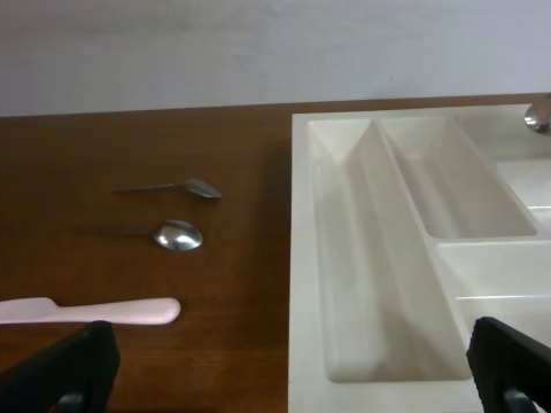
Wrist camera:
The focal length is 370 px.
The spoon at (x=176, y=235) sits 327 mm from the camera.
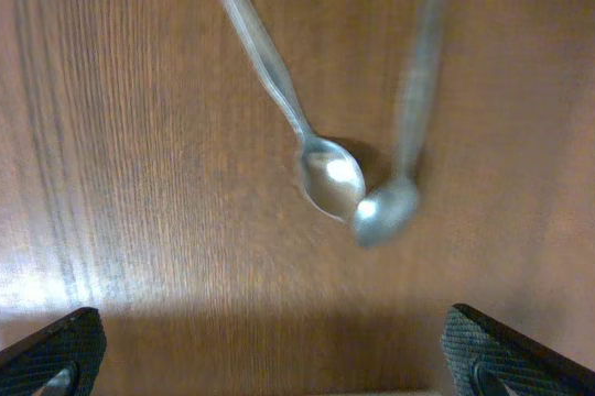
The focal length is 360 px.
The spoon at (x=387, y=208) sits 186 mm from the camera.
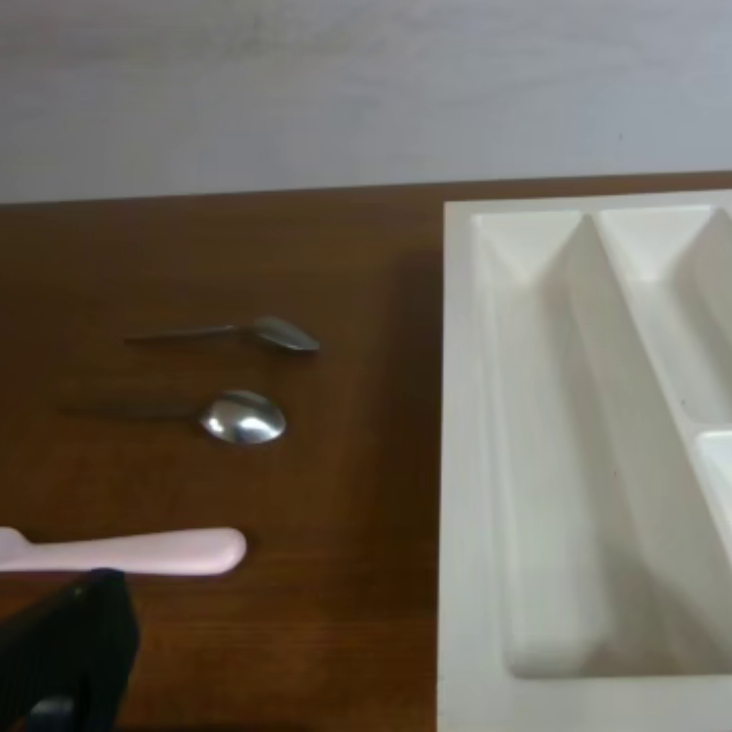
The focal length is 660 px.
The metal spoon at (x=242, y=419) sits 327 mm from the camera.
